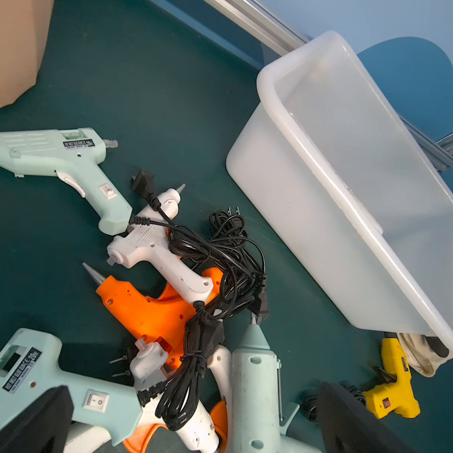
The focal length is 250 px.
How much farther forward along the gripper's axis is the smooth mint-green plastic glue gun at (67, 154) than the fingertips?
17.6 cm

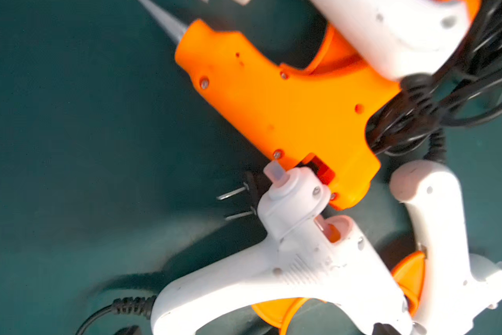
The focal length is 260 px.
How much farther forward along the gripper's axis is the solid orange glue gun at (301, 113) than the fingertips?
4.8 cm

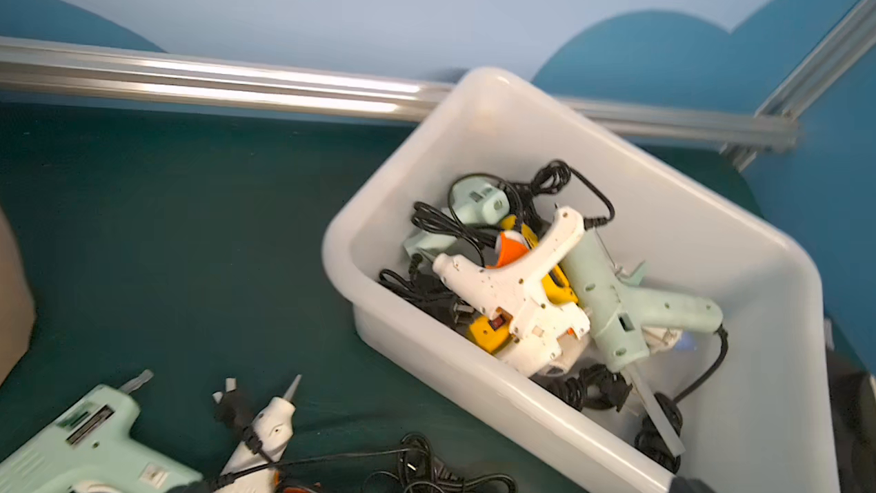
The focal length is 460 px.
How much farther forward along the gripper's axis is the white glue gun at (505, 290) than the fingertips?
25.3 cm

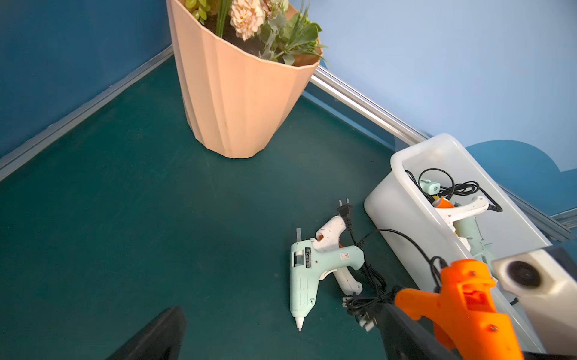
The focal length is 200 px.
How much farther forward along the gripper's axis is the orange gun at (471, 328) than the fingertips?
3.1 cm

